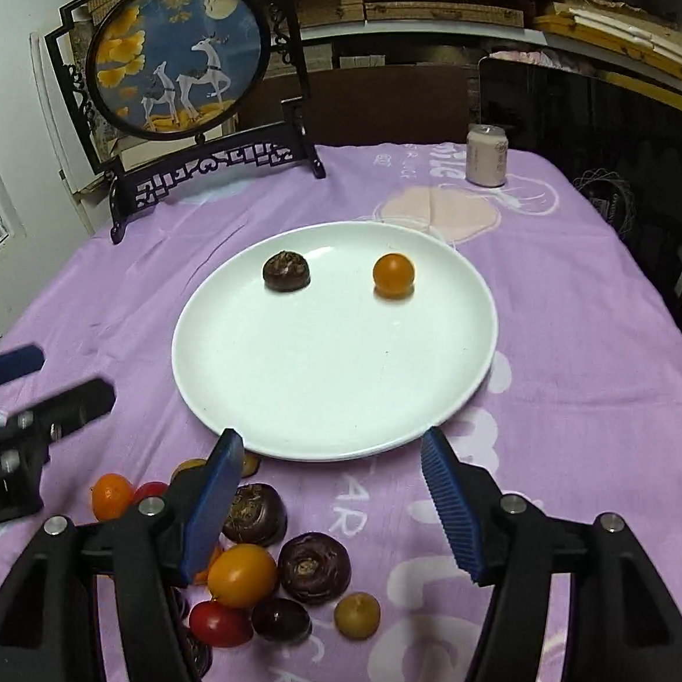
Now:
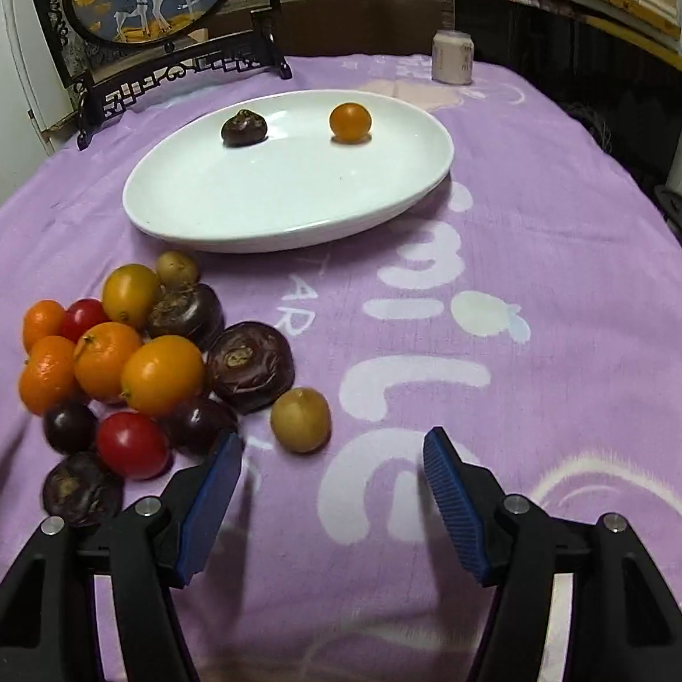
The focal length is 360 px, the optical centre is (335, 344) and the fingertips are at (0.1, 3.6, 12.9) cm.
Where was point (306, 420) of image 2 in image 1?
[363, 622]
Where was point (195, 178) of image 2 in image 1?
[240, 341]
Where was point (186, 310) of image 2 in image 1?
[256, 518]
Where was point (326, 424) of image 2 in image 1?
[377, 619]
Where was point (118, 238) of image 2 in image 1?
[168, 399]
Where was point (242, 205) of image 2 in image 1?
[292, 382]
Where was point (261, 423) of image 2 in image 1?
[324, 610]
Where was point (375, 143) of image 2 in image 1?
[418, 302]
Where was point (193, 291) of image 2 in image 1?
[260, 499]
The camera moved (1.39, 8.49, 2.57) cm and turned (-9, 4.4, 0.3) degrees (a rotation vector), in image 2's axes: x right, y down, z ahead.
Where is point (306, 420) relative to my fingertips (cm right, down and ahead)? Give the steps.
Same point in image 1: (363, 622)
Lens distortion: too large to triangulate
Depth ≈ 13.2 cm
Right of the camera = (x − centre x) × depth / focal length = (306 − 335) × 13.2 / 360 = -1.1 cm
Down from the camera = (y − centre y) × depth / focal length = (420 − 344) × 13.2 / 360 = 2.8 cm
Offset = (right, down, depth) − fingertips = (-1.1, 2.8, 13.2) − (0.1, 3.6, 12.9) = (-1.2, -0.8, 0.3) cm
Is that point where the fingertips would close? yes
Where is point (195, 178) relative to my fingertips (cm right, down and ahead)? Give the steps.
Same point in image 1: (240, 341)
Lens distortion: too large to triangulate
Depth ≈ 26.9 cm
Right of the camera ≈ -12.0 cm
Down from the camera ≈ -14.2 cm
Offset = (right, down, depth) − fingertips = (-12.0, -14.2, 26.9) − (0.1, 3.6, 12.9) = (-12.1, -17.8, 14.0) cm
Is that point where the fingertips would close? no
